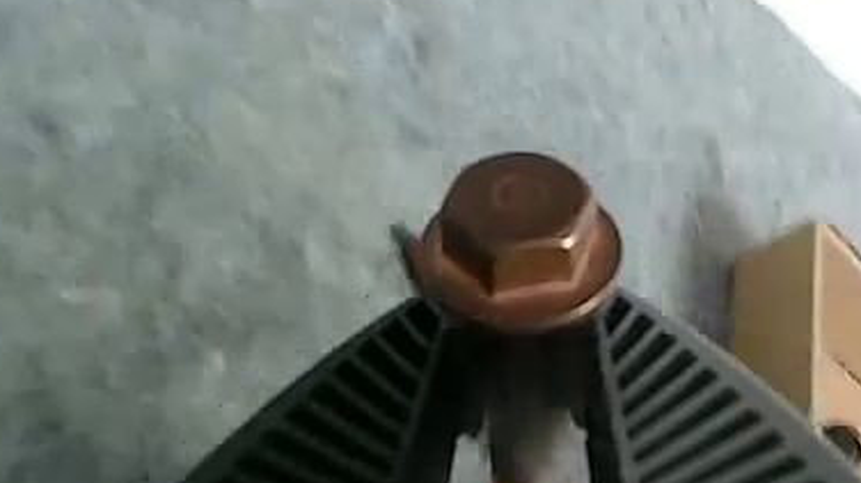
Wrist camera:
Input: the copper bolt at pixel (518, 252), width
Measure in cm.
Output: 2.0
Input: Work out how far the box at pixel (818, 358) is from the camera's viewpoint. Measure in cm.
Output: 35.7
